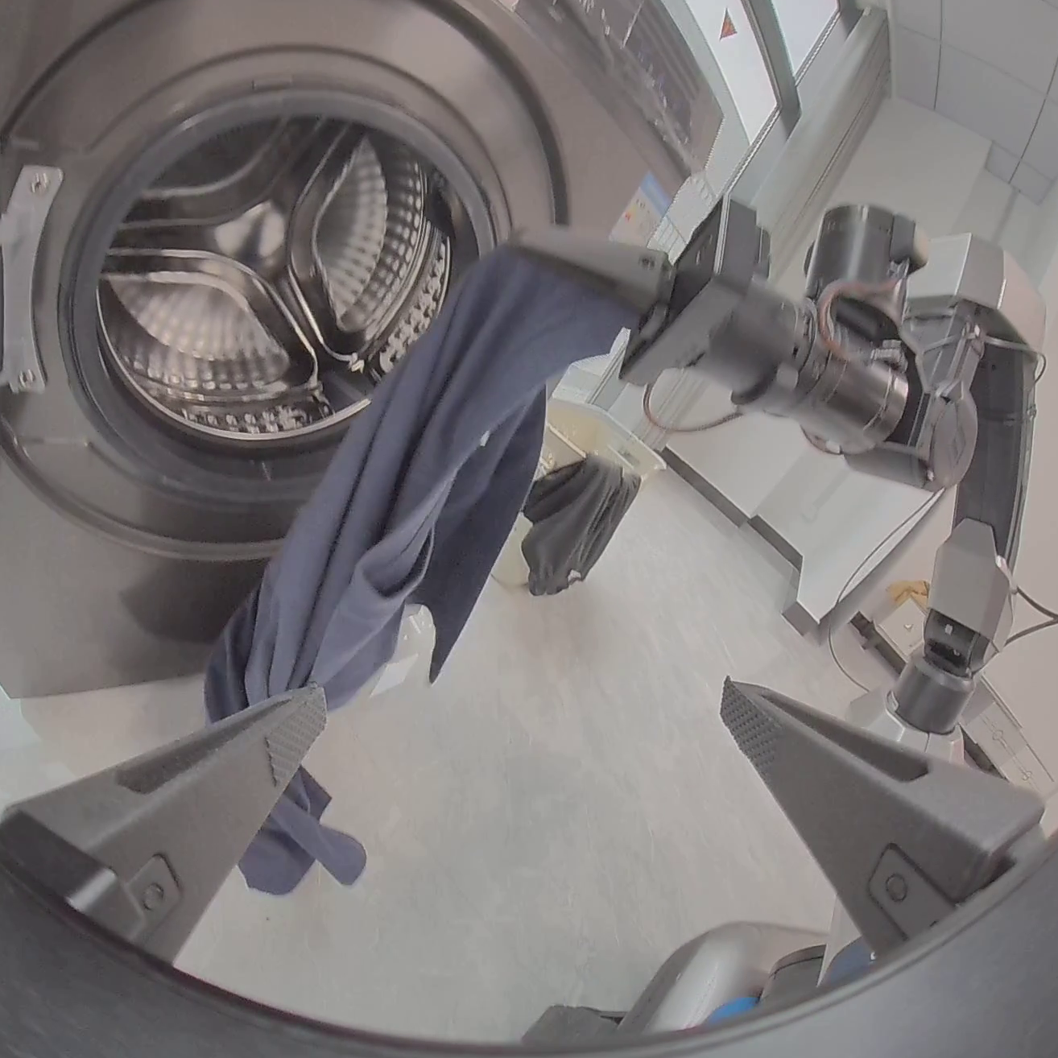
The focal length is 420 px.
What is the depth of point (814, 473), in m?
2.200
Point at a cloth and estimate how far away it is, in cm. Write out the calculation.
Position in the image: (576, 506)
Opposite edges: (529, 588), (602, 458)
Span in pixels = sqrt((602 - 529)**2 + (588 - 458)**2) = 149 px
Real span ~ 26.9 cm
Depth = focal length * real span / span in pixels = 420 * 26.9 / 149 = 75.8 cm
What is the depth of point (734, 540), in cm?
210.5
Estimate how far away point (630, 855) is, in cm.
49.7
